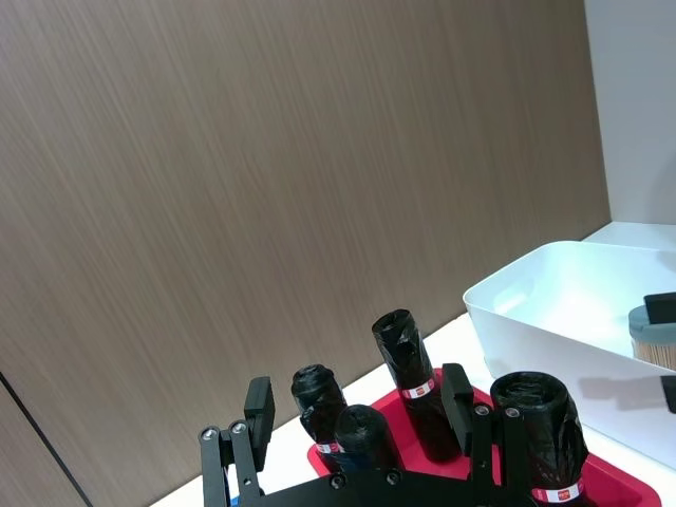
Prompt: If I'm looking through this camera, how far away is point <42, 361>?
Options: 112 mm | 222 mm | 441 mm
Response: 441 mm

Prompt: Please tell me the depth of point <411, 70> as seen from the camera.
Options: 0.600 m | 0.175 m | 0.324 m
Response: 0.600 m

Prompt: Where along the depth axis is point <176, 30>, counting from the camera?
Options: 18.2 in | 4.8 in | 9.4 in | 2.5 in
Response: 18.2 in

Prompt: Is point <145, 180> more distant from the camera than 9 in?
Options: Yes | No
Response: Yes

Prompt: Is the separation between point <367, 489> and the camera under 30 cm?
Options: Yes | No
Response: Yes

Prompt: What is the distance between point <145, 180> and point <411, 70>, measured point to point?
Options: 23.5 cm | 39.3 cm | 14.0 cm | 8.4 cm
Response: 39.3 cm

